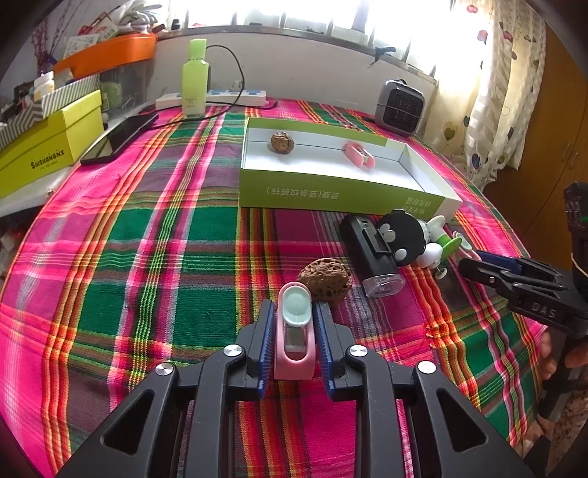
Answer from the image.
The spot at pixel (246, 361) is 0.038 m above the table.
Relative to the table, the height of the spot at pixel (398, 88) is 0.115 m.
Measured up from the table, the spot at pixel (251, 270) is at 0.000 m.
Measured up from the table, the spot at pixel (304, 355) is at 0.024 m.
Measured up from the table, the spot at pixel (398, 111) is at 0.058 m.
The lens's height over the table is 0.122 m.
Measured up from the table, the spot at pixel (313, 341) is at 0.026 m.
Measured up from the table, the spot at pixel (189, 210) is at 0.000 m.
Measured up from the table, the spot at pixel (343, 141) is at 0.017 m.
